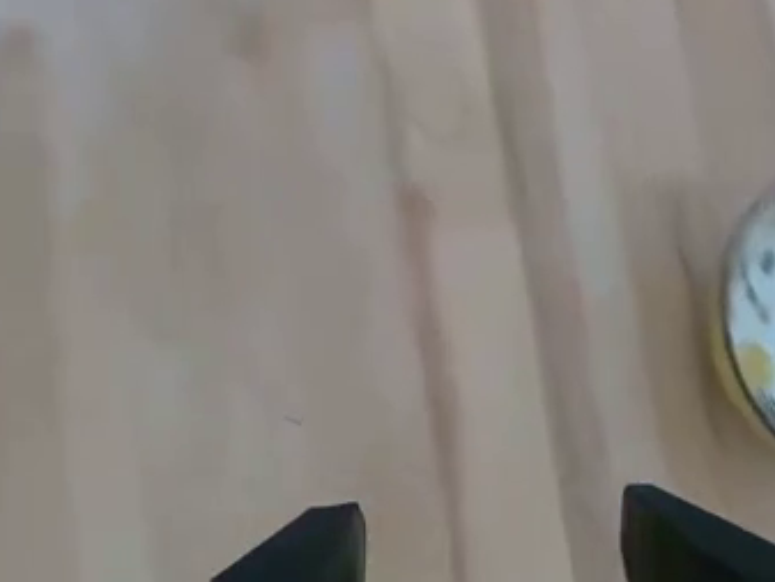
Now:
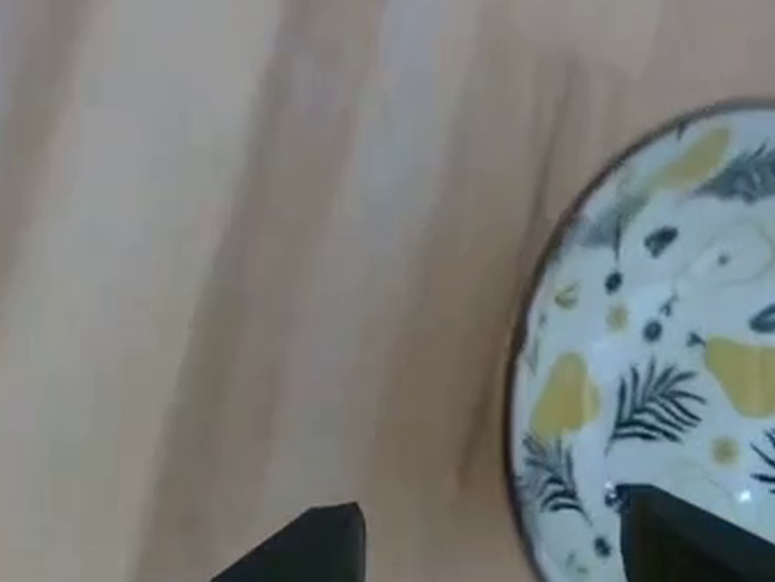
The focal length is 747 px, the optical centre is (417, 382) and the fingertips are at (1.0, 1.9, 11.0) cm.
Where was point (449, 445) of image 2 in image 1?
[702, 420]
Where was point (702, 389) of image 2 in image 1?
out of view
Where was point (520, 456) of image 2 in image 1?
[759, 403]
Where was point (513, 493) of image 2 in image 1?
[767, 423]
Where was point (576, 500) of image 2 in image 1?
out of view
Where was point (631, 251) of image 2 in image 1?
[754, 275]
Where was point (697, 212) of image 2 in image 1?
out of view
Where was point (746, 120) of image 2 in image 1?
out of view
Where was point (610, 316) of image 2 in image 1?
[759, 314]
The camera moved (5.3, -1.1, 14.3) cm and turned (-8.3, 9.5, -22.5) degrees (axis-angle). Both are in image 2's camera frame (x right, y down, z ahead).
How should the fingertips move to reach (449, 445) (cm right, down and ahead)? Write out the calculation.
In image 1: (702, 420)
Lens distortion: small
With the camera's turn undone = (702, 420) rotated by (8.3, -9.5, 22.5) degrees = (555, 392)
Shift in x = 555 - 449 = 106 px
Pixels from centre = 555 - 417 = 138 px
Depth = (focal length × move right - pixels from centre × move ahead) / shift = (747 × 5.3 - 138 × 14.3) / 106 = (3959.1 - 1973.4) / 106 = 1985.7 / 106 = 18.7 cm
Right of the camera = (x - centre x) × depth / focal length = (449 - 417) × 18.7 / 747 = 0.8 cm
Down from the camera = (y - centre y) × depth / focal length = (445 - 382) × 18.7 / 747 = 1.6 cm
Offset = (right, down, depth) - fingertips = (0.8, 1.6, 18.7) - (1.0, 1.9, 11.0) = (-0.2, -0.3, 7.7) cm
Between the fingers? no
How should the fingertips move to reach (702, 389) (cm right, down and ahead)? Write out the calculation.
In image 1: out of view, so can't triangulate
Estimated depth ≈ 19.1 cm
Right of the camera = (x - centre x) × depth / focal length = (702 - 417) × 19.1 / 747 = 7.3 cm
Down from the camera = (y - centre y) × depth / focal length = (389 - 382) × 19.1 / 747 = 0.2 cm
Offset = (right, down, depth) - fingertips = (7.3, 0.2, 19.1) - (1.0, 1.9, 11.0) = (6.3, -1.7, 8.1) cm
Between the fingers? no
